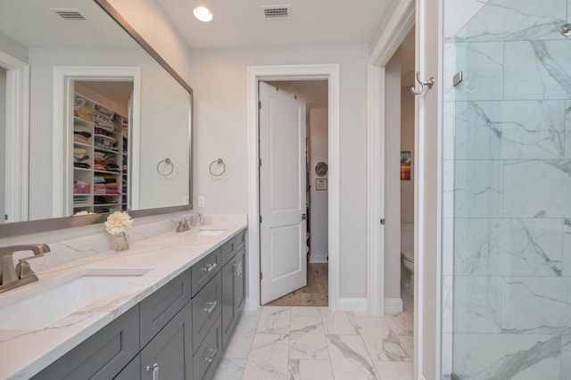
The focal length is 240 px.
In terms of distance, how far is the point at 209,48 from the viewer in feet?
7.77

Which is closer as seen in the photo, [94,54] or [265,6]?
[94,54]

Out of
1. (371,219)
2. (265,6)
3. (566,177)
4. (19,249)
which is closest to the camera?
(19,249)

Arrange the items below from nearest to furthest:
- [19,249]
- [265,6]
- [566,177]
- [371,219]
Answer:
[19,249] < [566,177] < [265,6] < [371,219]

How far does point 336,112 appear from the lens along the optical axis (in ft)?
7.59

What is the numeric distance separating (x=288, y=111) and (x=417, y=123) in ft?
5.36

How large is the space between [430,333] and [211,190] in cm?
202

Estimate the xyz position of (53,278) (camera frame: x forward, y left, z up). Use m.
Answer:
(0.88, 0.86, -0.33)

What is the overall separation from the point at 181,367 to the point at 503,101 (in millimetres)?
1924

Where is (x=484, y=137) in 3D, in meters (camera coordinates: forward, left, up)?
(1.15, -0.97, 0.25)

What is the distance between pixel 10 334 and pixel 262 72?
237cm

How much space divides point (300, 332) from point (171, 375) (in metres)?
1.26

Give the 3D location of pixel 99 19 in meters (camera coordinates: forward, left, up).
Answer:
(1.25, 0.98, 0.90)

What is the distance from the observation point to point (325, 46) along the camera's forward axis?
7.63 ft

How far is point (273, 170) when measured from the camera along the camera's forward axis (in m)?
2.51

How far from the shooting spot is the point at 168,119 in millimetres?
1931

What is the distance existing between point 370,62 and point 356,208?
137 centimetres

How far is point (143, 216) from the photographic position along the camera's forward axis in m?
1.62

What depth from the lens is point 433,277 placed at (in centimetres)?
119

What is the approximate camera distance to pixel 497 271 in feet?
3.86

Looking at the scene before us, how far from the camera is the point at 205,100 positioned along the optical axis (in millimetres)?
2377

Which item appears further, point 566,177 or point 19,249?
point 566,177
